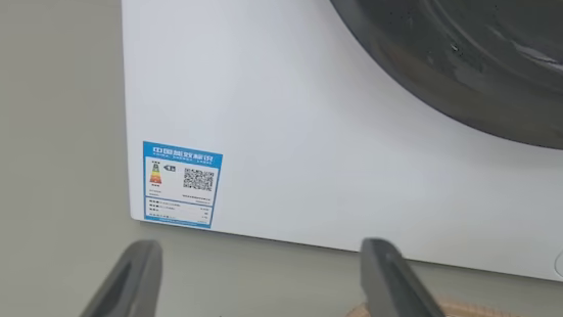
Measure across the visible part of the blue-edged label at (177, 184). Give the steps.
Actual size ≈ 6.4 cm
Edge pixels: (143, 180), (216, 190)
Apparent size = √((216 − 143)² + (190 − 180)²) = 74 px
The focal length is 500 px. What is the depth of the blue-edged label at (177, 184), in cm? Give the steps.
Distance = focal length × actual size ÷ apparent size = 500 × 6.4 ÷ 74 = 43.2 cm
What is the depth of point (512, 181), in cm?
40.7
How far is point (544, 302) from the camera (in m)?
0.533
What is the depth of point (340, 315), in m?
0.482
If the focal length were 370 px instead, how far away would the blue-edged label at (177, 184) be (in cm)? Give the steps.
Distance = focal length × actual size ÷ apparent size = 370 × 6.4 ÷ 74 = 32.0 cm
